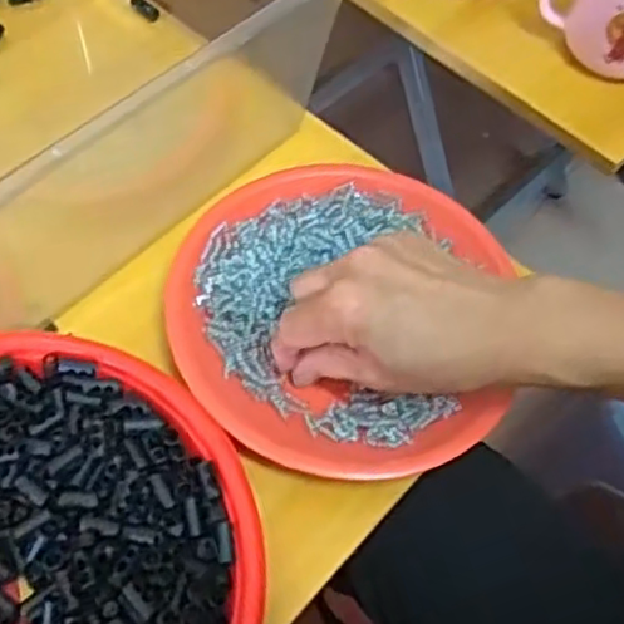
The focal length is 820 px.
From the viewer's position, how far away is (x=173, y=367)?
432mm

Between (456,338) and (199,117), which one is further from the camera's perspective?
(199,117)

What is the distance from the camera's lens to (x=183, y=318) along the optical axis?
1.451ft

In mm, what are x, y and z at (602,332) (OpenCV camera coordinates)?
(125, 8, 360)

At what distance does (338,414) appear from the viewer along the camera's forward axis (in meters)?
0.441

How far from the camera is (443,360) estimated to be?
38.0 centimetres

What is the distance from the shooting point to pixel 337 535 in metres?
0.422

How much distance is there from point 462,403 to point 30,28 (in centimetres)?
40.1

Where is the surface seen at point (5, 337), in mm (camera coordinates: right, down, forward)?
(-162, 13, 428)

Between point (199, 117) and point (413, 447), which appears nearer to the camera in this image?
point (413, 447)

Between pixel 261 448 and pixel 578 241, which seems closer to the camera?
pixel 261 448

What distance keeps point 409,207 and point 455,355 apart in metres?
0.153

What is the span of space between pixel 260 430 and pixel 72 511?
0.099m

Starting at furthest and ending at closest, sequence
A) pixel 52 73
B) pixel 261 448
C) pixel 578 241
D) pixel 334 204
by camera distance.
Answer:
pixel 578 241 > pixel 52 73 > pixel 334 204 > pixel 261 448

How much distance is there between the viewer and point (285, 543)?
0.424 meters

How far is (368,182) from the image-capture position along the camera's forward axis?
1.653 feet

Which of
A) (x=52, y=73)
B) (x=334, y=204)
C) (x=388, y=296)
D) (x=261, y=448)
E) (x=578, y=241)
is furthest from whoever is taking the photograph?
(x=578, y=241)

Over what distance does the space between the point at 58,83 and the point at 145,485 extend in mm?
303

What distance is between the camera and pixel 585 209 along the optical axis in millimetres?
1133

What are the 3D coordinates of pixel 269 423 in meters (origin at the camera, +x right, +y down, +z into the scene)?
(-0.022, 0.058, 0.429)

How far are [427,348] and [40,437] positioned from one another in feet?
0.639

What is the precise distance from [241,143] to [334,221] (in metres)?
0.096

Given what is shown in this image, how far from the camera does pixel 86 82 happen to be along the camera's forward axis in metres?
0.558
